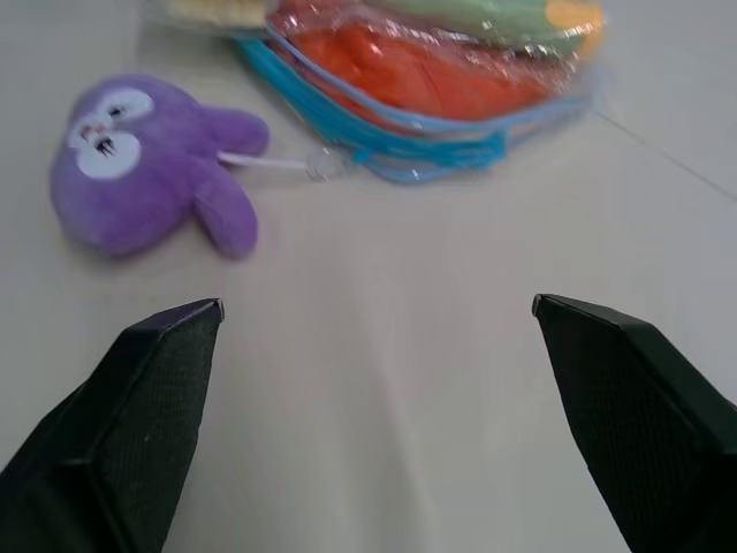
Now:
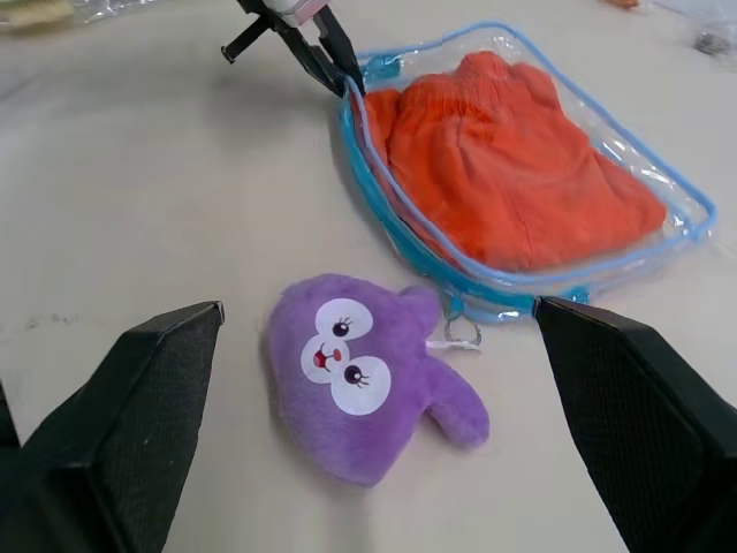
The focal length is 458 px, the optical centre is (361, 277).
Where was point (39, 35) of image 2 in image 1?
out of view
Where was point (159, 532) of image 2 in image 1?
on the gripper
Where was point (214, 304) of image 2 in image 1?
on the gripper
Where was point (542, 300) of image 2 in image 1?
on the gripper
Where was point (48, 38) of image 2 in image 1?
out of view
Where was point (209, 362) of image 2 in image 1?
on the gripper
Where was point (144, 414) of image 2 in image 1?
on the gripper
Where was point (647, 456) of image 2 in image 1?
on the gripper
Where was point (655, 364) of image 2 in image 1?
on the gripper
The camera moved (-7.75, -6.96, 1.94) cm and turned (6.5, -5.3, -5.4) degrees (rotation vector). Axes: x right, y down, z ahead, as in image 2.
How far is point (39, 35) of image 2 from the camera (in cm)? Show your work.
Same point in image 1: out of view, so can't triangulate
Estimated depth: about 42.3 cm
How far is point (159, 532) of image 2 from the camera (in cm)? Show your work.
Same point in image 1: it moves with the camera, so can't triangulate
Estimated depth: about 7.0 cm
